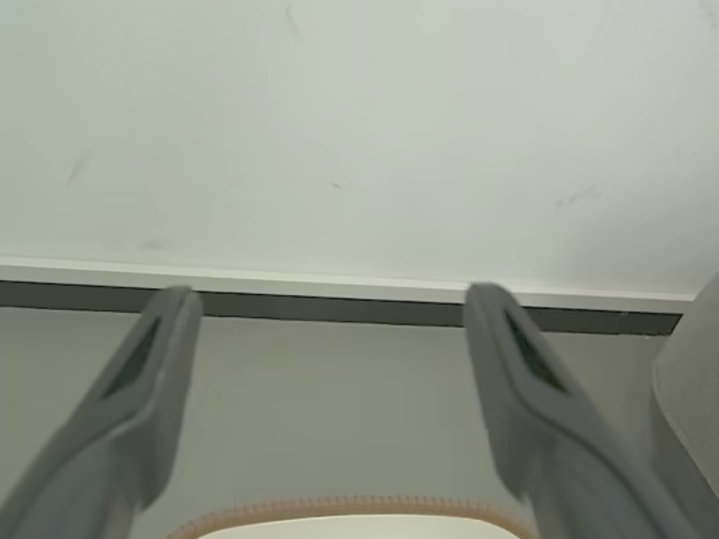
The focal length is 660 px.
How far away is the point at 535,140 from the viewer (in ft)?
2.462

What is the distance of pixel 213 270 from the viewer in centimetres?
78.4

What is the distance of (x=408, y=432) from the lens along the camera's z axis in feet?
2.420

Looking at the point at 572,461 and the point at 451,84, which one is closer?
the point at 572,461

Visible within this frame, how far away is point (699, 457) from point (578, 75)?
395mm

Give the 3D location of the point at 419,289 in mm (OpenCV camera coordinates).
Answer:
(74, 24, 842)

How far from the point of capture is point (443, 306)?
869 millimetres

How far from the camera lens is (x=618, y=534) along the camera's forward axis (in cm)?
6.8

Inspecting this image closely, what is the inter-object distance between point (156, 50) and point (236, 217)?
205 mm

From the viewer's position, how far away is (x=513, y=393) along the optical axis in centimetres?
8.7

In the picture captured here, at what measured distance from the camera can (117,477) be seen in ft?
0.254

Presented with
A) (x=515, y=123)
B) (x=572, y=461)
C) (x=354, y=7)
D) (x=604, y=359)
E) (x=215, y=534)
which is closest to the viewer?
(x=572, y=461)

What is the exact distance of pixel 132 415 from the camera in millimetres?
82

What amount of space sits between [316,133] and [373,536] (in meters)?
0.405

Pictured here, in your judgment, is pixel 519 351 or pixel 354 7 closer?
pixel 519 351

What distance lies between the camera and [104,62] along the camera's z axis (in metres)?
0.619

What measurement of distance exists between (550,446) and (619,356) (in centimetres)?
90.3

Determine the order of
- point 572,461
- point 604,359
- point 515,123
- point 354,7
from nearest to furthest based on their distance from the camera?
point 572,461
point 354,7
point 515,123
point 604,359

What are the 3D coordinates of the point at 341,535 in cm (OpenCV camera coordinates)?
(-1.3, 19.2, 48.1)

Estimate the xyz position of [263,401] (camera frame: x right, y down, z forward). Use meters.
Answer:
(-0.107, 0.146, 0.731)

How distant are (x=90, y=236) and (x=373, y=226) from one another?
1.069 feet

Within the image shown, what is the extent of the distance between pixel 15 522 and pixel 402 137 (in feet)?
2.236

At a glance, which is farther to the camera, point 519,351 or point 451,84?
point 451,84
